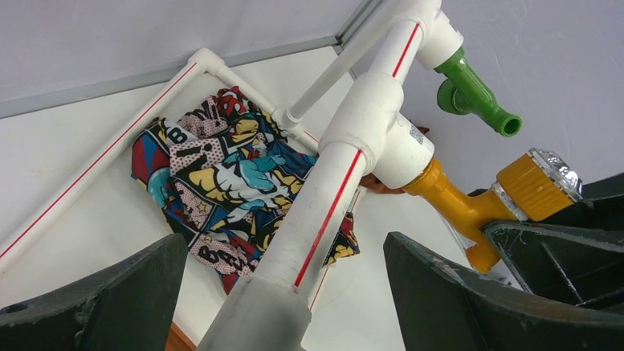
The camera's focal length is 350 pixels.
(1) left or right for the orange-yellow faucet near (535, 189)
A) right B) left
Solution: A
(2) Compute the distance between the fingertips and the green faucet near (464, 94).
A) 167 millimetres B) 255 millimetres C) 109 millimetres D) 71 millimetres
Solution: B
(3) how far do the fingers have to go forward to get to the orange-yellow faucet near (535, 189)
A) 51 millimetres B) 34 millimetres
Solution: A
